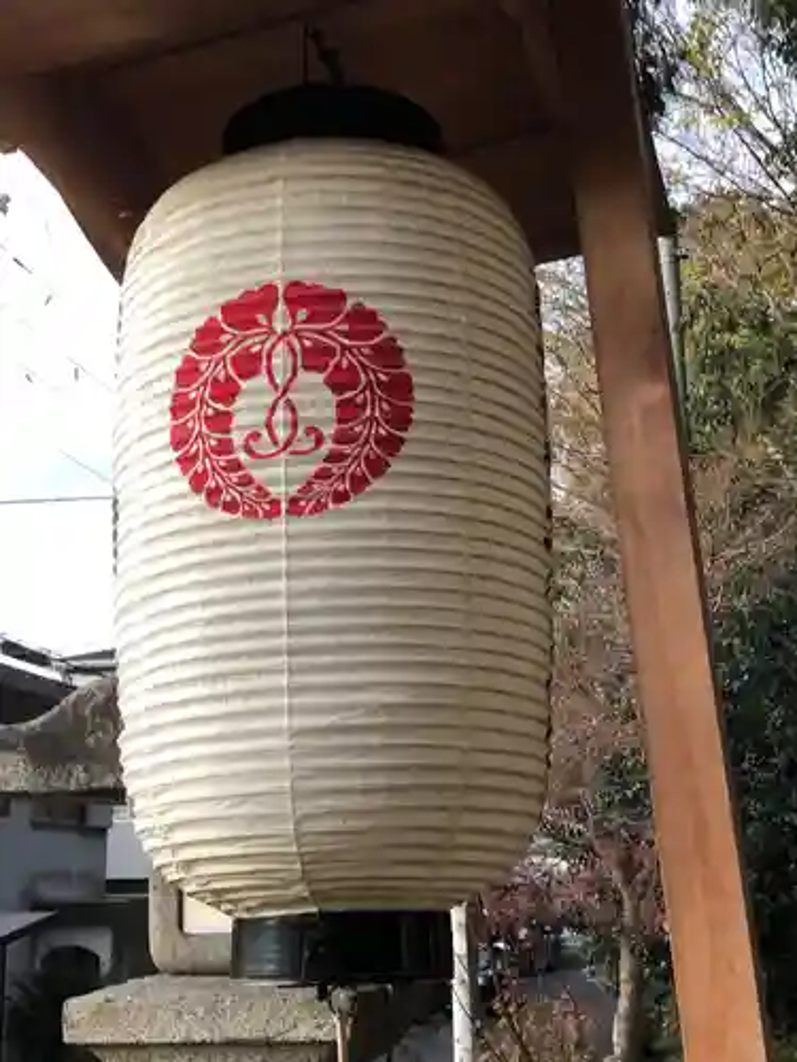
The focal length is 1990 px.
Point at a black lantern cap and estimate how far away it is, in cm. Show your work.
Pixel: (332, 120)
Opposite edges: (230, 120), (432, 117)
Size in the image = sqrt((432 - 230)**2 + (120 - 117)**2) = 202 px
Physical size ~ 22.3 cm
Depth = focal length * physical size / size in the image = 1990 * 22.3 / 202 = 219.7 cm
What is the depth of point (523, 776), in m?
2.083
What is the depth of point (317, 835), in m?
1.950
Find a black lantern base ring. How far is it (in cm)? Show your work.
Pixel: (343, 948)
Opposite edges: (232, 950), (449, 946)
Size in the image = sqrt((449 - 232)**2 + (950 - 946)**2) = 217 px
Physical size ~ 22.0 cm
Depth = focal length * physical size / size in the image = 1990 * 22.0 / 217 = 201.8 cm
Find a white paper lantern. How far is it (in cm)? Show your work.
Pixel: (334, 529)
Opposite edges: (328, 141), (334, 905)
Size in the image = sqrt((334 - 328)**2 + (905 - 141)**2) = 764 px
Physical size ~ 77.8 cm
Depth = focal length * physical size / size in the image = 1990 * 77.8 / 764 = 202.6 cm
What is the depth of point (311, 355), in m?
2.024
